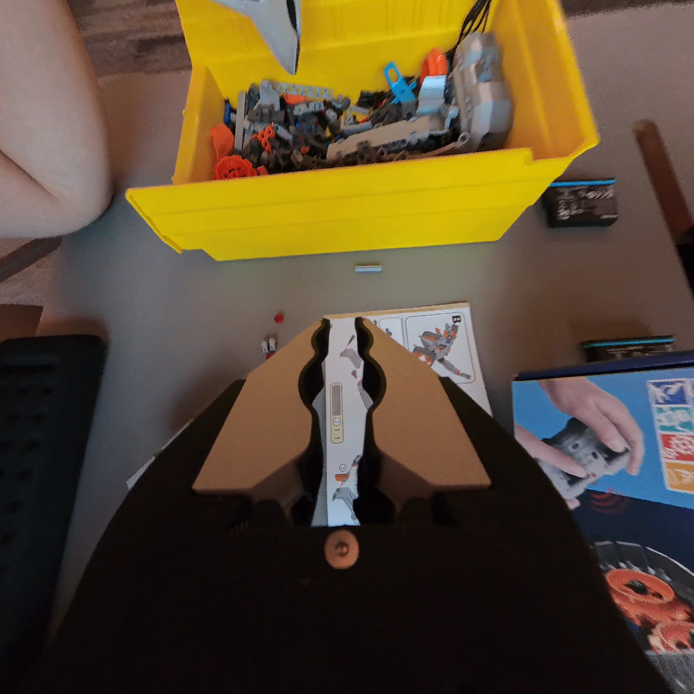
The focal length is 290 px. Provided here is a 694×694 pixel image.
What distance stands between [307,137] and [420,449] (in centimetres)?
33.1

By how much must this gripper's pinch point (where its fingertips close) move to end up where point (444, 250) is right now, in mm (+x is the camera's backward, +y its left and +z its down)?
(-110, -89, -74)

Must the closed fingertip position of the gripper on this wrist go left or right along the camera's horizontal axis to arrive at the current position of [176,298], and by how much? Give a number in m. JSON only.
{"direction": "left", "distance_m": 0.160}

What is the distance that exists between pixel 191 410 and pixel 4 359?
0.551 ft

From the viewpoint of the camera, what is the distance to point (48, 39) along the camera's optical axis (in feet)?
0.670

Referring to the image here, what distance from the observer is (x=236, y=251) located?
261 millimetres

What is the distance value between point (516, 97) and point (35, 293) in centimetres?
129.8

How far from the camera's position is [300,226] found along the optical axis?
228 millimetres

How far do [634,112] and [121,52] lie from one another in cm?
229.2

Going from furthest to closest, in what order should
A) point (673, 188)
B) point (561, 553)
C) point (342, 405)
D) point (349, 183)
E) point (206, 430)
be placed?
point (673, 188), point (342, 405), point (349, 183), point (206, 430), point (561, 553)

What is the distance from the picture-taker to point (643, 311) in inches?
9.09

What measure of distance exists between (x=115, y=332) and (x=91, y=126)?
174 mm

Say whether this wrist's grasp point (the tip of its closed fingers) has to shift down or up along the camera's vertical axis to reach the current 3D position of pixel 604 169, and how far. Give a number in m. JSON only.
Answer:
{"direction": "up", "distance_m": 0.150}

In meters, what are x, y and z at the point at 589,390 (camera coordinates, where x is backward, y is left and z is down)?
(-0.158, -0.131, 0.023)

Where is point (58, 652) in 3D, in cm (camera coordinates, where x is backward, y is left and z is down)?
(-4.3, 4.2, 4.5)

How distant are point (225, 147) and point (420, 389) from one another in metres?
0.318

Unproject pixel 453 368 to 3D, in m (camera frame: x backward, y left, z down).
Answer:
(-0.232, -0.085, 0.017)

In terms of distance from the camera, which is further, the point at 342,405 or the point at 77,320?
the point at 77,320

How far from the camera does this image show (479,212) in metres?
0.216

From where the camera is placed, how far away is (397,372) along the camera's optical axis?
98mm

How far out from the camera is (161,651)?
1.57 inches

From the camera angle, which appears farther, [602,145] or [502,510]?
[602,145]

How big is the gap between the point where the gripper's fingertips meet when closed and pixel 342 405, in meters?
0.097

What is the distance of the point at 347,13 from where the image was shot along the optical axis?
0.253m

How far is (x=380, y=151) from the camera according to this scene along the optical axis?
0.244 metres

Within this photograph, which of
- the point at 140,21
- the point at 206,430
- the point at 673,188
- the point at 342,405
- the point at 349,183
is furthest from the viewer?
the point at 140,21
